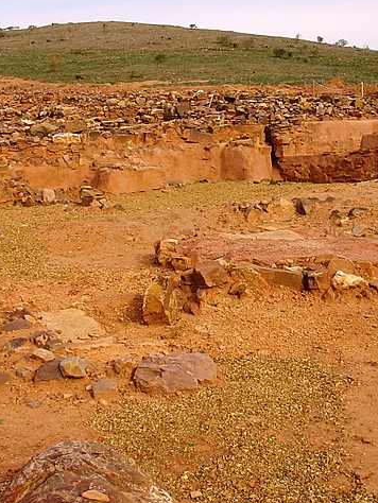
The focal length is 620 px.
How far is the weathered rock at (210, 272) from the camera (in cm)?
595.7
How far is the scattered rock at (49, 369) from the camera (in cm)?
464.1
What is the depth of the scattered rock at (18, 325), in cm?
548.0
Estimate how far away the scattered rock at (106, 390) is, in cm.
438.7
